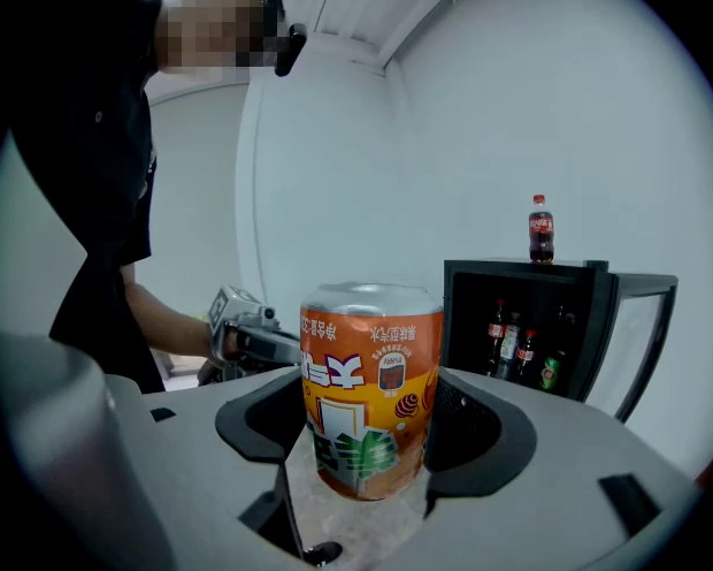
### For this image, determine the depth of the spot at (469, 144). (Unit: cm) Digits only.
62.1

### dist the spot at (214, 353) to the orange drink can near (369, 371)? (Unit: cm) Digits only.
27.4

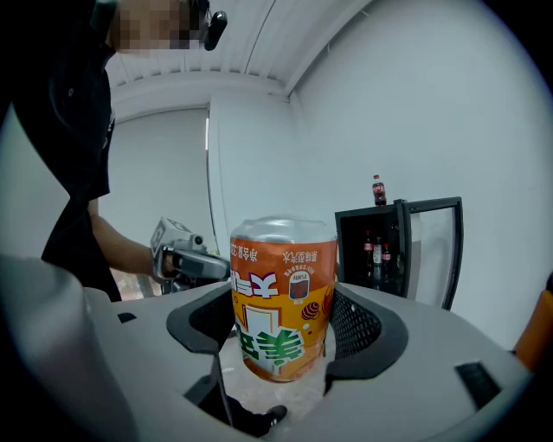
### For this image, determine the depth of the orange drink can near (283, 295). (Unit: cm) Digits only.
5.5

### dist the orange drink can near (283, 295) to the cola bottle near (379, 189)? (Unit: cm) Digits only.
70.5

